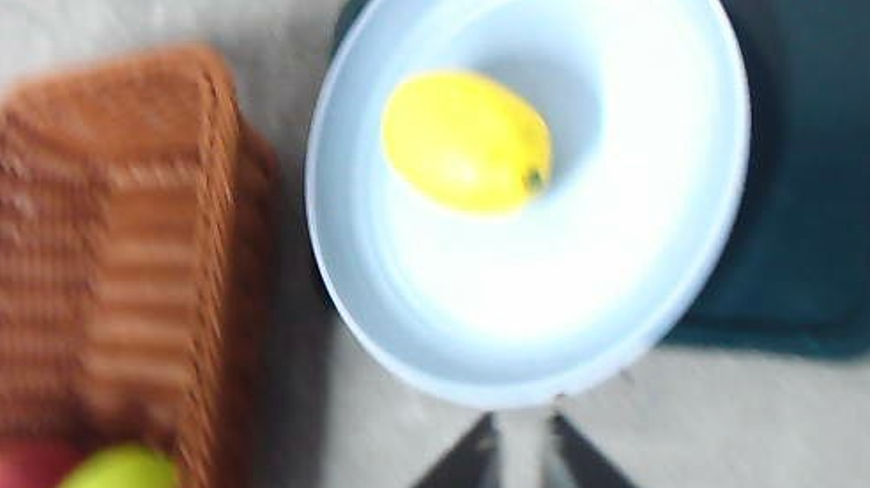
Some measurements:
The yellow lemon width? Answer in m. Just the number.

0.066

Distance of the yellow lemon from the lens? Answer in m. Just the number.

0.284

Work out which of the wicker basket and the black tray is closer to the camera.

black tray

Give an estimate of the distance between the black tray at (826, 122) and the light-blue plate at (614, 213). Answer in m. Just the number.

0.082

